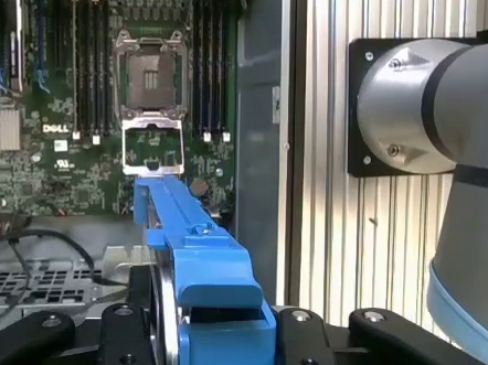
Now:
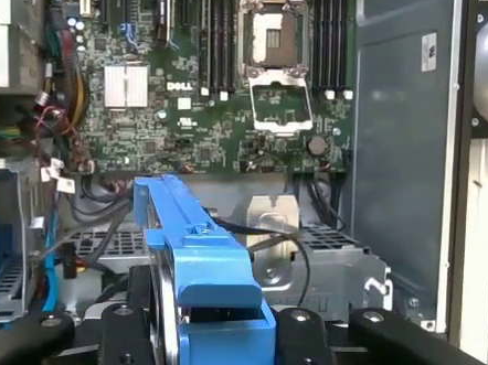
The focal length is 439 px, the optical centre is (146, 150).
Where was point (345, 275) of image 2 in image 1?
hidden
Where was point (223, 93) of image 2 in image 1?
[95, 136]
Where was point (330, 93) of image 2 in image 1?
[207, 135]
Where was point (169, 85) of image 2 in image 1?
[45, 127]
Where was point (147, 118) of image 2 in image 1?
[23, 161]
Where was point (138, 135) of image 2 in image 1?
[15, 177]
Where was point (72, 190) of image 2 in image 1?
out of view
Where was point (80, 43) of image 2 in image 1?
out of view
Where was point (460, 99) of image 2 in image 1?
[292, 158]
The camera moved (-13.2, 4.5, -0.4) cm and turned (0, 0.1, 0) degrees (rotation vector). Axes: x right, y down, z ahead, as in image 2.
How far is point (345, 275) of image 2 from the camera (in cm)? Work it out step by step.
Same point in image 1: hidden, so can't triangulate
Estimated depth ≈ 40.8 cm
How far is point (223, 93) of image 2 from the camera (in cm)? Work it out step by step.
Same point in image 1: (95, 136)
Lens distortion: small
Corrected for the turn = (95, 136) rotated by (0, -0.1, 0) degrees = (94, 136)
Disparity in x = 94 - 223 = -129 px
Pixels from centre = 94 - 146 = -52 px
Depth = (focal length * move right - pixels from centre * move ahead) / disparity = (439 * (-13.2) - (-52) * (-0.4)) / (-129) = (-5794.8 - 20.8) / (-129) = -5815.6 / (-129) = 45.1 cm
